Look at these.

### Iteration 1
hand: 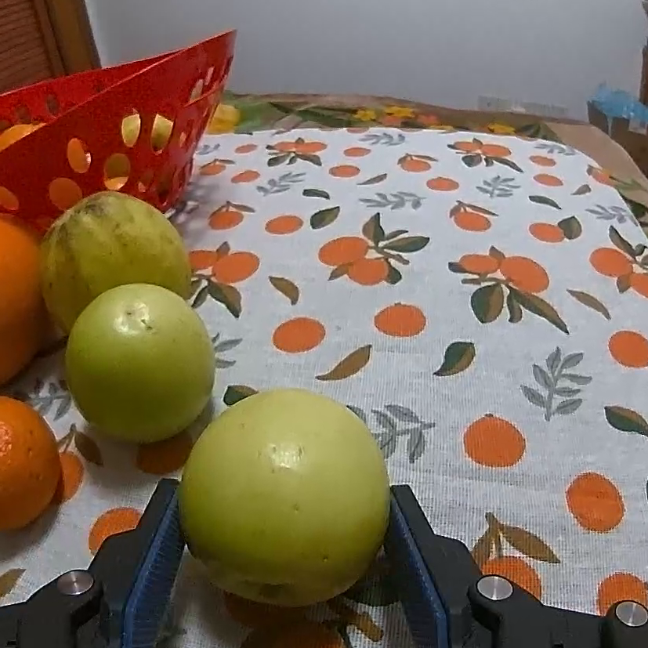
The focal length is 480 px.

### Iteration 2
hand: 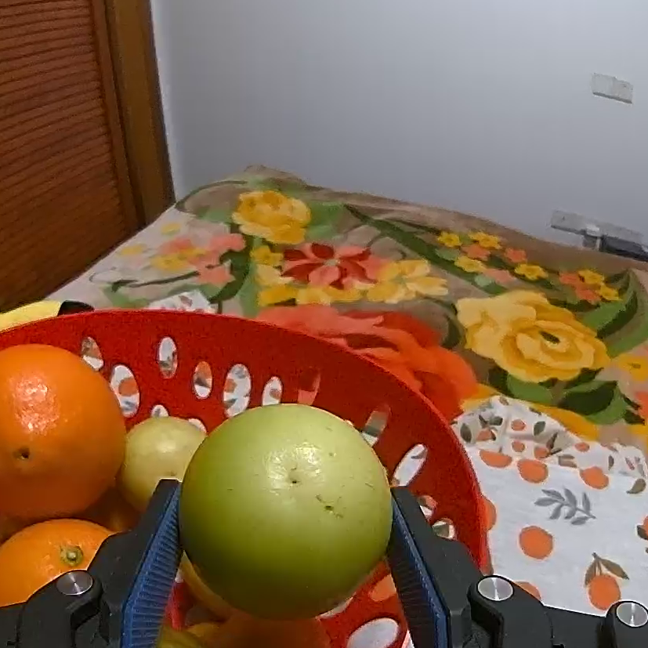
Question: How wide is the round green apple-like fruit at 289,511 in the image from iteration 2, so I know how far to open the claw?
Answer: Close to 4.6 centimeters.

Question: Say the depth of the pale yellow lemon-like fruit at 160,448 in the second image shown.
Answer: Close to 20.4 centimeters.

